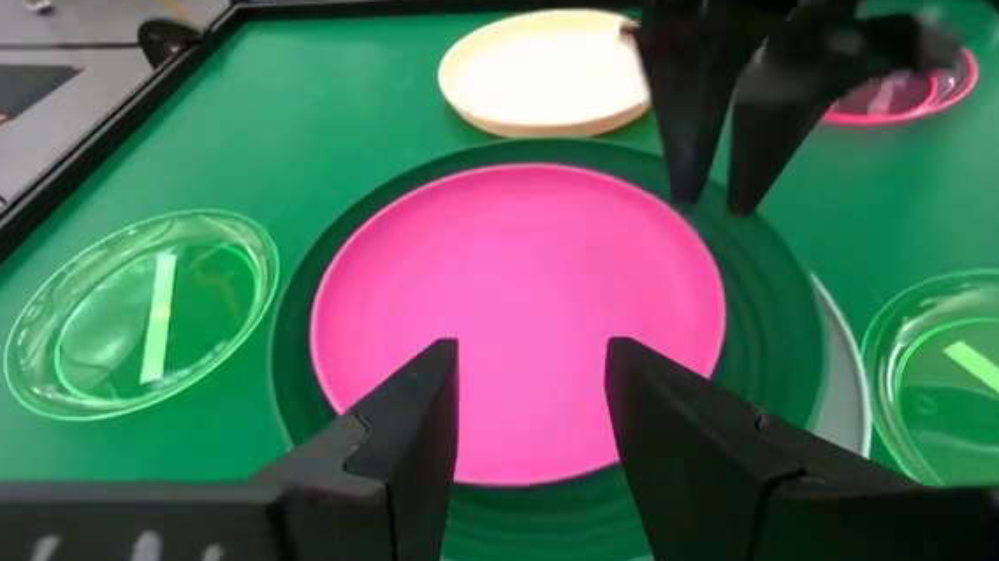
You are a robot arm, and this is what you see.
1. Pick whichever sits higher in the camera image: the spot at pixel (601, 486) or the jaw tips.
the jaw tips
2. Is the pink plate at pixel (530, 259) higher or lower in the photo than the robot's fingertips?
higher
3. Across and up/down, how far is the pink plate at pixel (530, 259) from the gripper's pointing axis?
1.8 centimetres right; 4.3 centimetres down
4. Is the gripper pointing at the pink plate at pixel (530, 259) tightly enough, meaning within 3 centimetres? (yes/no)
no
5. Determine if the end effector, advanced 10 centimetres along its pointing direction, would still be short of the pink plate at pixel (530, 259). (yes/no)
yes
